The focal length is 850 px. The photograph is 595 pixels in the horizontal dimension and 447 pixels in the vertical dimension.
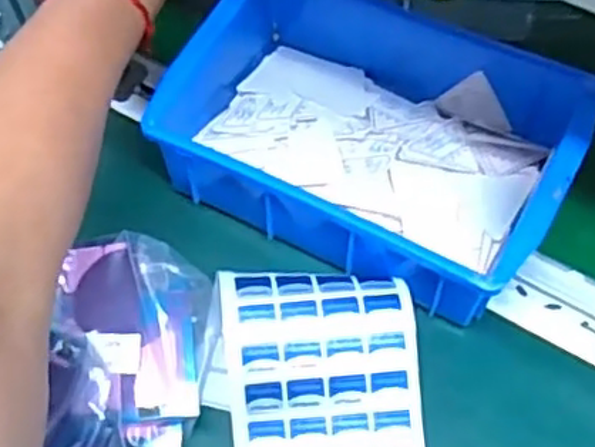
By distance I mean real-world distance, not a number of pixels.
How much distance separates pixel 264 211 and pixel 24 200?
14.4cm

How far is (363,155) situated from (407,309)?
3.87 inches

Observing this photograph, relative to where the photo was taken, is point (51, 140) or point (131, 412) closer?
point (51, 140)

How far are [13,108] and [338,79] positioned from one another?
210 mm

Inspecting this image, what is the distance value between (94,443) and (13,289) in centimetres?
9.4

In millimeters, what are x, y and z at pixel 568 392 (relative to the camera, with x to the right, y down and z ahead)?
(134, 84, 427)

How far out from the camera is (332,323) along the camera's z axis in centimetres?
40.4

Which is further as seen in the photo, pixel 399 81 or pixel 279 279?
pixel 399 81

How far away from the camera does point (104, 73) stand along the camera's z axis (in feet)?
1.329

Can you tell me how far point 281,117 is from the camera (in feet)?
1.592

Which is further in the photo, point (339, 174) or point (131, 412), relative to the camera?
point (339, 174)

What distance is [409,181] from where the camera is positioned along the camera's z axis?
461 millimetres

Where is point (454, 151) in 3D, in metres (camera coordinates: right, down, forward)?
(0.085, -0.038, 0.474)

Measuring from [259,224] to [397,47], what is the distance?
132 millimetres

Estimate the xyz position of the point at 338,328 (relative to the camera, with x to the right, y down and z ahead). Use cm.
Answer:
(1.9, 5.0, 40.3)

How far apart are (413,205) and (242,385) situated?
13.3 centimetres

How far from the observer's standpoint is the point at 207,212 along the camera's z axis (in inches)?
19.16

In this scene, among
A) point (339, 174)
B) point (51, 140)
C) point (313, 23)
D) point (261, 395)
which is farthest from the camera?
point (313, 23)

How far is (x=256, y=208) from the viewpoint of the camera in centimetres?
44.7

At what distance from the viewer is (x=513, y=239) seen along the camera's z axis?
40.4cm

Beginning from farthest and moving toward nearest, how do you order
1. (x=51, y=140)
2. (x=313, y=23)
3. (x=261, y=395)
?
(x=313, y=23), (x=261, y=395), (x=51, y=140)

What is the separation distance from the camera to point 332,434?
40.2cm

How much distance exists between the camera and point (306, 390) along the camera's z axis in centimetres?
40.2
